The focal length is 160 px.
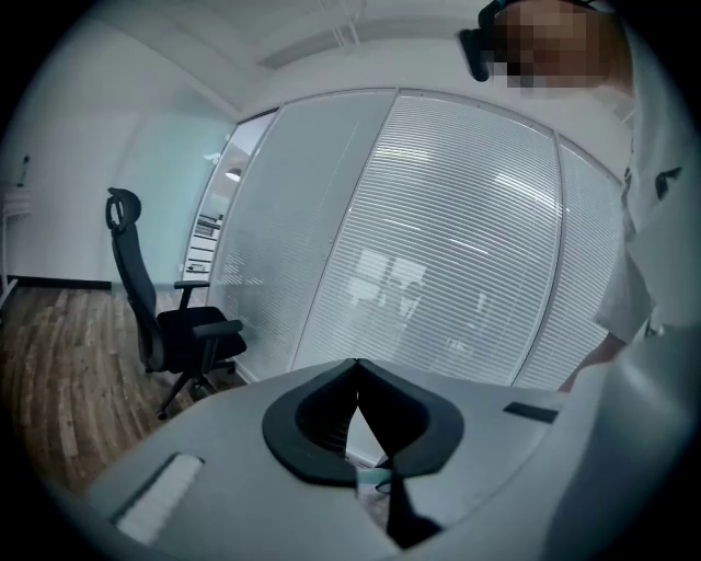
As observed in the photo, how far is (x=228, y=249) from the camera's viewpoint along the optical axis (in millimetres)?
1211

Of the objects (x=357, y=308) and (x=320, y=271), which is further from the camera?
(x=320, y=271)

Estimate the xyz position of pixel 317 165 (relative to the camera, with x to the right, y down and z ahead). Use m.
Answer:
(-0.224, -0.733, 0.939)

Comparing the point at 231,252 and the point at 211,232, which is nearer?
the point at 231,252

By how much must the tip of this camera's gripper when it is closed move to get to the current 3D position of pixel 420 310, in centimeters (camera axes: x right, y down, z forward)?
(29.4, 8.7, 58.5)

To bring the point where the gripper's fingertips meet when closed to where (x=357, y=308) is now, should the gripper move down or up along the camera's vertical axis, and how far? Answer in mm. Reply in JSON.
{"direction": "down", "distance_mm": 90}

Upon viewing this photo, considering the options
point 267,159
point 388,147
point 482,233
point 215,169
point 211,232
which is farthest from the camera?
point 211,232

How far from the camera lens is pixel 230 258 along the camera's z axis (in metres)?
1.190

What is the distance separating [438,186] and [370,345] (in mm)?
842

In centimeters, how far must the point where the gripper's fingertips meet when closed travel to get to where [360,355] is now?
73.6

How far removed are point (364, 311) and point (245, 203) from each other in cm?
128.3

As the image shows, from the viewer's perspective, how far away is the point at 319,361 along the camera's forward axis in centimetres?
84.7

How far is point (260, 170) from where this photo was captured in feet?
3.757

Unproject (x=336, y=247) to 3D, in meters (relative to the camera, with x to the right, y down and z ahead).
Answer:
(-0.078, -0.167, 0.851)

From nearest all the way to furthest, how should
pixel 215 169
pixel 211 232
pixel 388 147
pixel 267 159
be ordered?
pixel 388 147 → pixel 267 159 → pixel 215 169 → pixel 211 232

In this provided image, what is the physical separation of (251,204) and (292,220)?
0.522 meters

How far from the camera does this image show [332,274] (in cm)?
85.0

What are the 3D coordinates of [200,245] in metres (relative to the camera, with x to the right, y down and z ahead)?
(-2.323, -0.509, 2.006)

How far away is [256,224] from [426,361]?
4.481ft

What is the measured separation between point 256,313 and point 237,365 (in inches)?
22.06

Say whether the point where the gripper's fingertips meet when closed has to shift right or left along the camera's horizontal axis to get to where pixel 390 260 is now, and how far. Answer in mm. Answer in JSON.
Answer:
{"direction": "right", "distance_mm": 172}

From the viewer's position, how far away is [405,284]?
72.4 cm

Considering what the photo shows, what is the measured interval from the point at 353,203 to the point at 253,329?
1067 millimetres

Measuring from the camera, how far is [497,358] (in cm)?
55.6

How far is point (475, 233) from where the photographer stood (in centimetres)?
62.9

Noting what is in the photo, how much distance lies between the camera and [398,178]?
29.94 inches

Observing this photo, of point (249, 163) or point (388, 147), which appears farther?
point (249, 163)
